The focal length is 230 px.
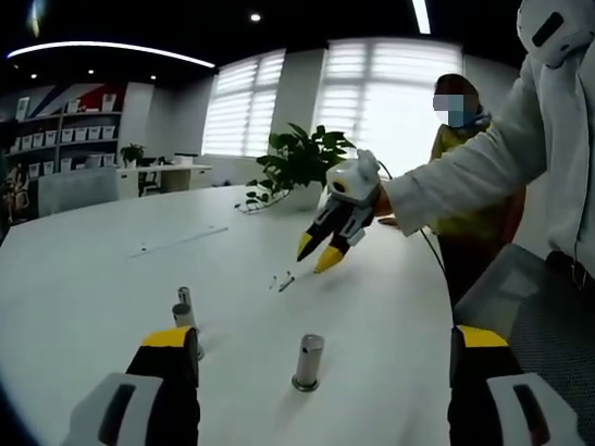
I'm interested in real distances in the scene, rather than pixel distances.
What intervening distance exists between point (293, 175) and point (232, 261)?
0.52m

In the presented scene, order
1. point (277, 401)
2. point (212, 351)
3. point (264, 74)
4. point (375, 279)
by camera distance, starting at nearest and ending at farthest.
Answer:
1. point (277, 401)
2. point (212, 351)
3. point (375, 279)
4. point (264, 74)

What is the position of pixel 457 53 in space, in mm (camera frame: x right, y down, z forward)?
(1692, -1925, 1554)

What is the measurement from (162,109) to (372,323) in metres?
5.79

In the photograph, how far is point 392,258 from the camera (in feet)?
1.78

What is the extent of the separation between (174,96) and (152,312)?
5.81m

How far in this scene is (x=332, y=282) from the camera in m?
0.40

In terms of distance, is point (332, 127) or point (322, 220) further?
point (332, 127)

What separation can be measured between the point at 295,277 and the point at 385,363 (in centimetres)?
22.6

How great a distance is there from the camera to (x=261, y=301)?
0.32 metres

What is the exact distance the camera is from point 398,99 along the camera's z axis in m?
2.04

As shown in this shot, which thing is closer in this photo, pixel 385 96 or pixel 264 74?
pixel 385 96

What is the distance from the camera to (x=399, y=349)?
23.7cm

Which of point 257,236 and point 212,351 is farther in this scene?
point 257,236

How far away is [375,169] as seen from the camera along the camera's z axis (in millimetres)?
322

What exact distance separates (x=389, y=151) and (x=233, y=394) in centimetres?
246.2

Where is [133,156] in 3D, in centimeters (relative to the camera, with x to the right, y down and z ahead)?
(-222.0, -89.6, 241.0)

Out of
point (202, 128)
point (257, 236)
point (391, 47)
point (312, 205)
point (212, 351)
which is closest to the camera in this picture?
point (212, 351)

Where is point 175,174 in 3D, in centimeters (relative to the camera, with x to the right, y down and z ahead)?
(-189.0, -74.7, 314.4)

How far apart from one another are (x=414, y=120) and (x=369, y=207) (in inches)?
87.91

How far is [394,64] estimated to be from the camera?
6.503ft

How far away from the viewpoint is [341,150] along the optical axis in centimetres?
89.7

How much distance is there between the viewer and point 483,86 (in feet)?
4.89
